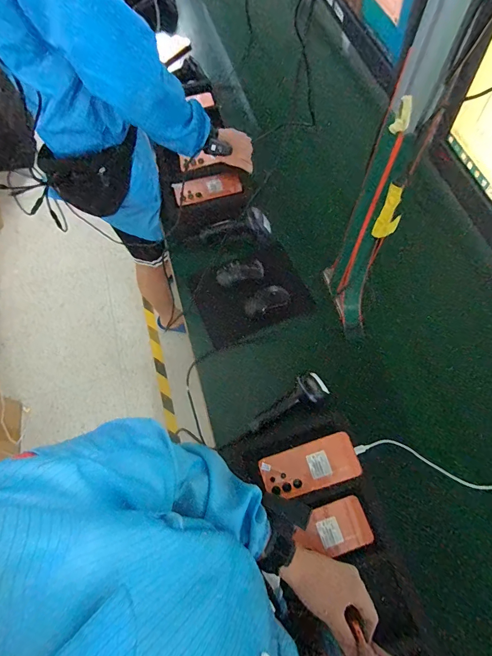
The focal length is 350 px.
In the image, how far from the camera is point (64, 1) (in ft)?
1.708

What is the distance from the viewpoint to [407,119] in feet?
1.387

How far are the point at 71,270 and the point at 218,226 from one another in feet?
3.719

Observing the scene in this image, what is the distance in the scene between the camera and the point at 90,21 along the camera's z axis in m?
0.553

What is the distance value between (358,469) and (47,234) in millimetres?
1803

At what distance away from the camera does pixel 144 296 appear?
5.161ft

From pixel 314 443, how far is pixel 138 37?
0.753 meters

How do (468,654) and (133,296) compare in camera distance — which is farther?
(133,296)

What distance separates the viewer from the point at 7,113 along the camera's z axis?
181.1cm

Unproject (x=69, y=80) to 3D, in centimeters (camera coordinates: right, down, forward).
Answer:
(-29.9, -42.0, 61.5)

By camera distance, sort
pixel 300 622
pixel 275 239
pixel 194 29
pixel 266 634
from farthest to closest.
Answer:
pixel 194 29 → pixel 275 239 → pixel 300 622 → pixel 266 634

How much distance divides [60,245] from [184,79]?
1.031 meters

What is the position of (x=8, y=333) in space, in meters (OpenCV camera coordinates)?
(-1.030, 0.026, 1.525)

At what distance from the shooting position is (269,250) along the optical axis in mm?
826

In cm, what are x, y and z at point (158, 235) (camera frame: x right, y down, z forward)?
(-23.9, -25.1, 97.1)

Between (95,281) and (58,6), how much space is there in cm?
122.3

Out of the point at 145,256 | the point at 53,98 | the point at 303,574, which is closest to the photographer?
the point at 303,574

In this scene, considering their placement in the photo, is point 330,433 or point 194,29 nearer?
point 330,433

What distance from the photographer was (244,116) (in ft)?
3.354

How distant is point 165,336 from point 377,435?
1087 mm

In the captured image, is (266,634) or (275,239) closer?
(266,634)

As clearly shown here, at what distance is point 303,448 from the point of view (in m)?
0.620

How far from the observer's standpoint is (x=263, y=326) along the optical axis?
0.759 m
